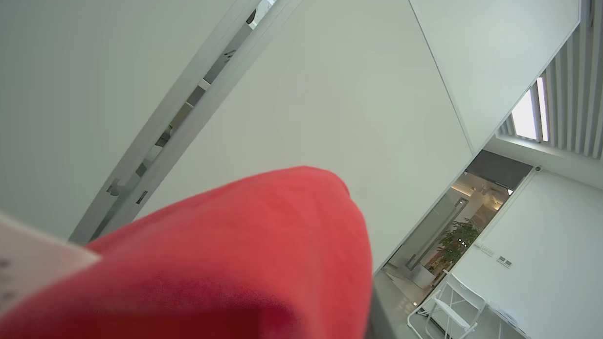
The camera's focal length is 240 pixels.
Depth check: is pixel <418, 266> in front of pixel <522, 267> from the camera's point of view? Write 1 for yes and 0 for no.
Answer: 0
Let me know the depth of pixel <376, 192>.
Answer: The camera is 77.5 cm from pixel <376, 192>.
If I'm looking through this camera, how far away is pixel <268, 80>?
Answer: Roughly 49.0 cm from the viewpoint.
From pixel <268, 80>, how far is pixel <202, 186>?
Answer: Around 26.9 cm.
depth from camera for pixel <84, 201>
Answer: That's 44.4 cm.
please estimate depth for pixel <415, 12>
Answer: 56.0 cm, roughly.
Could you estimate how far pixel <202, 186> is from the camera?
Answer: Close to 53.0 cm.
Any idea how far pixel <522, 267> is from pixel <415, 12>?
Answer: Best guess: 292.4 cm.
